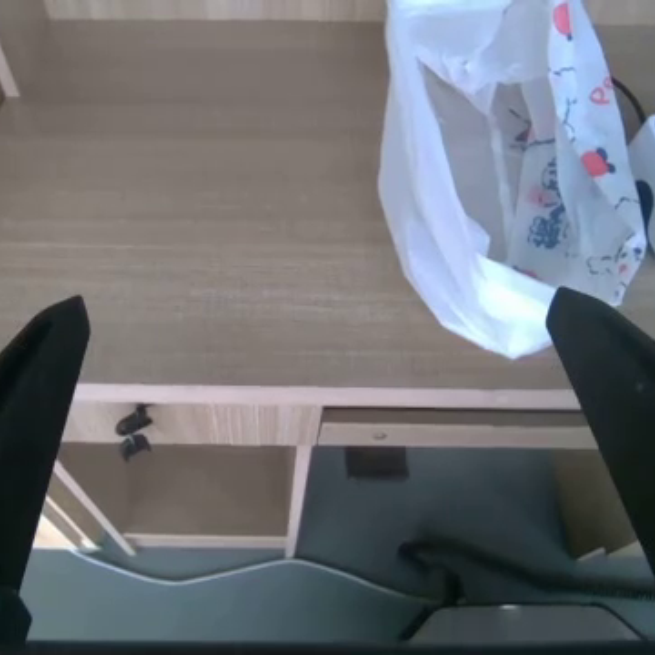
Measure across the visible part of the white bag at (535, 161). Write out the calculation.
Physical span ≈ 19.5 cm
Opposite edges: (381, 194), (625, 142)
Span in the image = √((625 - 381)² + (194 - 142)²) = 249 px
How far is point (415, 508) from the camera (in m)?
1.08
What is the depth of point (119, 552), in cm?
104.5
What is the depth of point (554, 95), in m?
0.48
